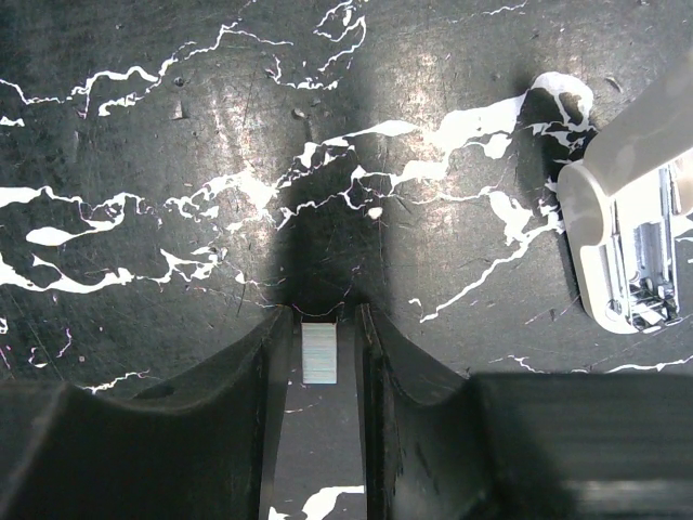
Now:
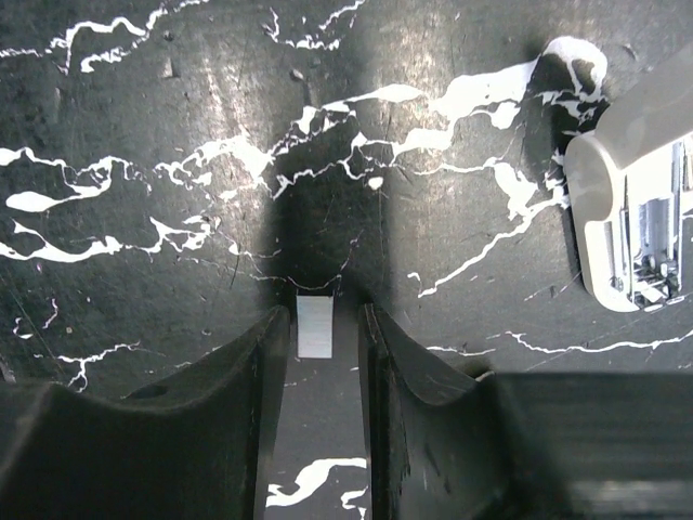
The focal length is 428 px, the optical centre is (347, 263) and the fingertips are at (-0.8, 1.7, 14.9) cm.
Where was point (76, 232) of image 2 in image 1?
[90, 264]
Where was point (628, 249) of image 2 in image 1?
[623, 272]
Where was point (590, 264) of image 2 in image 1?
[588, 288]
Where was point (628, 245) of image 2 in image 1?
[623, 268]
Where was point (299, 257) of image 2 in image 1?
[303, 285]
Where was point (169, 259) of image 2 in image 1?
[178, 289]
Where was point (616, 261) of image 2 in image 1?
[613, 284]
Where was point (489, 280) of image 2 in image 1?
[490, 304]
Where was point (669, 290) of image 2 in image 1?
[668, 312]
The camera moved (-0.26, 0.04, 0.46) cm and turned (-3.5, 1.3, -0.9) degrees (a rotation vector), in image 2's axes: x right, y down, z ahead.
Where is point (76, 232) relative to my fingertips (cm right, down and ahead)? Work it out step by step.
Same point in image 1: (90, 264)
Lens distortion: small
With the camera's turn undone = (90, 264) rotated by (3.5, -1.3, 0.9) degrees = (76, 233)
Disparity in y = 233 - 232 = 1 px, too small to triangulate
Estimated depth ≈ 13.9 cm
Right of the camera = (x - centre x) × depth / focal length = (76 - 347) × 13.9 / 428 = -8.8 cm
Down from the camera = (y - centre y) × depth / focal length = (232 - 263) × 13.9 / 428 = -1.0 cm
Offset = (right, down, depth) - fingertips = (-8.8, -1.0, 13.9) - (-0.8, 1.7, 14.9) = (-8.0, -2.7, -1.0) cm
Would the fingertips close on that exact spot? no
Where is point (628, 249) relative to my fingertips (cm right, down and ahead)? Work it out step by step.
Same point in image 1: (623, 272)
Lens distortion: small
With the camera's turn undone = (623, 272) rotated by (3.5, -1.3, 0.9) degrees = (610, 250)
Disparity in x = 610 - 628 = -18 px
Pixels from centre = 610 - 347 = 263 px
Depth = (focal length × move right - pixels from centre × move ahead) / disparity = (428 × (-0.26) - 263 × 0.46) / (-18) = (-111.28 - 120.98) / (-18) = -232.26 / (-18) = 12.9 cm
Right of the camera = (x - centre x) × depth / focal length = (628 - 347) × 12.9 / 428 = 8.5 cm
Down from the camera = (y - centre y) × depth / focal length = (249 - 263) × 12.9 / 428 = -0.4 cm
Offset = (right, down, depth) - fingertips = (8.5, -0.4, 12.9) - (-0.8, 1.7, 14.9) = (9.3, -2.1, -2.0) cm
Would the fingertips close on that exact spot? no
